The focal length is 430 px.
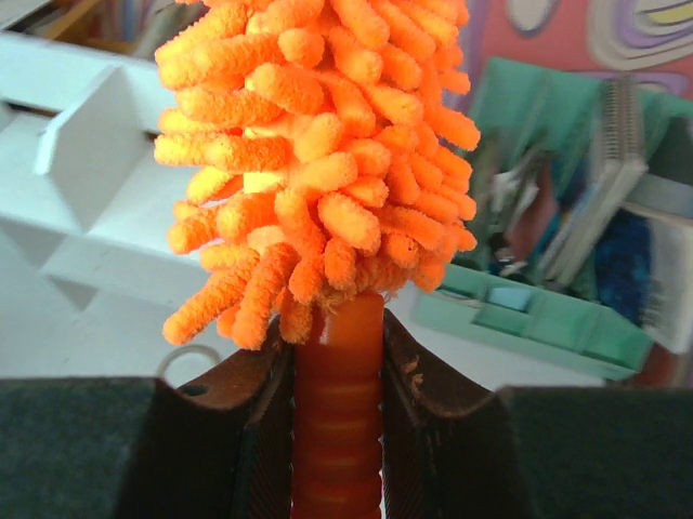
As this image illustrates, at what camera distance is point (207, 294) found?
102 millimetres

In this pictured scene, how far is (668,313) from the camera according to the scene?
0.485 metres

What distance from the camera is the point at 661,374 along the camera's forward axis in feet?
2.071

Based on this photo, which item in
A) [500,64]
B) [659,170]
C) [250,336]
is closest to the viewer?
[250,336]

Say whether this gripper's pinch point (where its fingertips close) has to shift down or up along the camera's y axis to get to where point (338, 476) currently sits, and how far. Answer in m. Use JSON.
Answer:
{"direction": "down", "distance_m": 0.034}

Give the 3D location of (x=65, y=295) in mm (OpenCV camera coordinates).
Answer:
(-407, 46, 618)

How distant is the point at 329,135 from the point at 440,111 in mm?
41

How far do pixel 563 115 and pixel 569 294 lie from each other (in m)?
0.278

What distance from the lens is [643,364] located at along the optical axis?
2.155 feet

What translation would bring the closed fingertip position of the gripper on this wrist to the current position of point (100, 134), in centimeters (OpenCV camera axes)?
(-24.2, -14.6, 27.3)

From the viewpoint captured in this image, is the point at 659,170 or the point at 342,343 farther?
the point at 659,170

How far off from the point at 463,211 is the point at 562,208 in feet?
1.884

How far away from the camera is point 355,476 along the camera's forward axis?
0.104m

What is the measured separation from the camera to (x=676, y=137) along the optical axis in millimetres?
558

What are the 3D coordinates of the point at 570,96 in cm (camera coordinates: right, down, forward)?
(33.3, -24.9, 63.1)

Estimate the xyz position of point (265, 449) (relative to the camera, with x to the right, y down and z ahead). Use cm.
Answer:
(-1.3, 3.1, 7.1)

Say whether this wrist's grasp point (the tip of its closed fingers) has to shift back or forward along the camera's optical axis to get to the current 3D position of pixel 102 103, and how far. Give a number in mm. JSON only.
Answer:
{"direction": "forward", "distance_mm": 263}

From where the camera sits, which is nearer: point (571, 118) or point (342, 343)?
point (342, 343)

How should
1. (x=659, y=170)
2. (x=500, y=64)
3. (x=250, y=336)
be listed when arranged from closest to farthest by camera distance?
(x=250, y=336)
(x=659, y=170)
(x=500, y=64)

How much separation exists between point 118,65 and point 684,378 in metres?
0.794

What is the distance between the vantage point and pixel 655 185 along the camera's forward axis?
1.838ft

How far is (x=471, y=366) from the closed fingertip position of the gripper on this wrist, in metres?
0.549

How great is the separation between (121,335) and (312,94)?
652 mm

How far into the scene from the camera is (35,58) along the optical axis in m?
0.445

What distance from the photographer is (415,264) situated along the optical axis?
10.8cm

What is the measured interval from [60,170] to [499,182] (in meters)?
0.529
